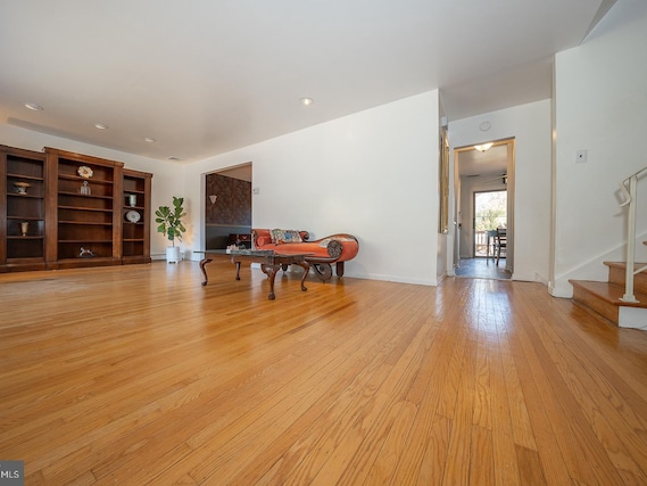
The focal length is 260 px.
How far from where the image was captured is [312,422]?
79cm

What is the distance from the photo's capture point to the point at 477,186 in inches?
331

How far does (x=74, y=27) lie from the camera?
2153 millimetres

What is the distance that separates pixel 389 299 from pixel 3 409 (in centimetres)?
239

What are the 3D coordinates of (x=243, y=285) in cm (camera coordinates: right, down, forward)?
(-102, 53, 318)

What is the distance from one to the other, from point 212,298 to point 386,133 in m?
3.10

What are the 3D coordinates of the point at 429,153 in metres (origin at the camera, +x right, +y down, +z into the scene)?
(1.33, -1.14, 3.36)

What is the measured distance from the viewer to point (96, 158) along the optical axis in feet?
15.6

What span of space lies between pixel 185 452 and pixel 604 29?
4369 mm

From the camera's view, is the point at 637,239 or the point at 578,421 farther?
the point at 637,239

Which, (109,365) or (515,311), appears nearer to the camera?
(109,365)

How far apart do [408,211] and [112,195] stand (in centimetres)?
591

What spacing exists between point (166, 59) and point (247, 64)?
0.83 meters

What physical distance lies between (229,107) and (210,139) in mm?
1441

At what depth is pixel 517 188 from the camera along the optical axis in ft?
12.5

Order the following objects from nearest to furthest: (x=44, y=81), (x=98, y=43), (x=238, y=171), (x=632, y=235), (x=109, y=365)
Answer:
(x=109, y=365) → (x=632, y=235) → (x=98, y=43) → (x=44, y=81) → (x=238, y=171)

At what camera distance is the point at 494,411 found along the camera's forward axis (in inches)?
34.6

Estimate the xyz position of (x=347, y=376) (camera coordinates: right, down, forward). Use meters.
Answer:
(0.09, 0.55, 1.08)

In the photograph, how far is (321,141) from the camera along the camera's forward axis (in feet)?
13.9

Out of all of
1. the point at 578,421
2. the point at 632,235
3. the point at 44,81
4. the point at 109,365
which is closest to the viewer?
the point at 578,421

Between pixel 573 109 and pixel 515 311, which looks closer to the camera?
pixel 515 311

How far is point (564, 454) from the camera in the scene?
0.71 metres

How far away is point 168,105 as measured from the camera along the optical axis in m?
3.53
